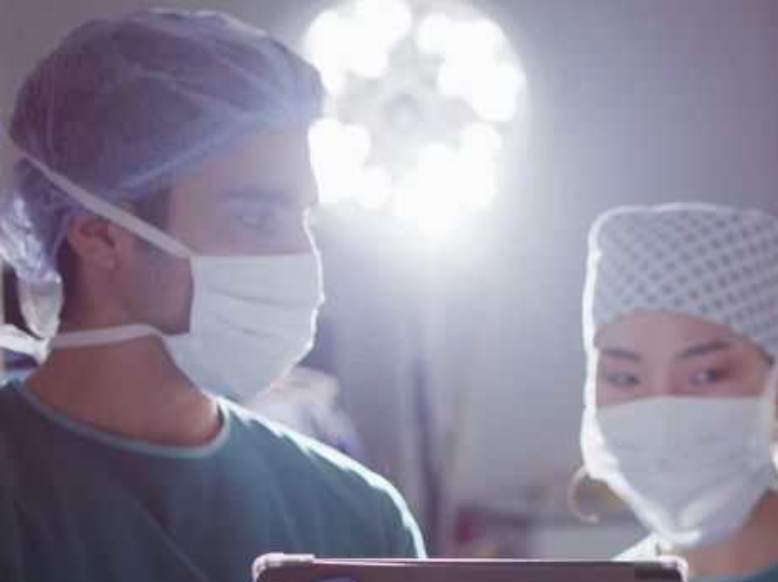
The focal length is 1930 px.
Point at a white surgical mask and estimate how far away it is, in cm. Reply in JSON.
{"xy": [221, 311], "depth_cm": 120.5}
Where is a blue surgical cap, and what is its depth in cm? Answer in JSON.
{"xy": [137, 115], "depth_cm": 118.7}
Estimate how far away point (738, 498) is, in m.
1.435
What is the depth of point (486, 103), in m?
1.541
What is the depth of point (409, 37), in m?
1.540
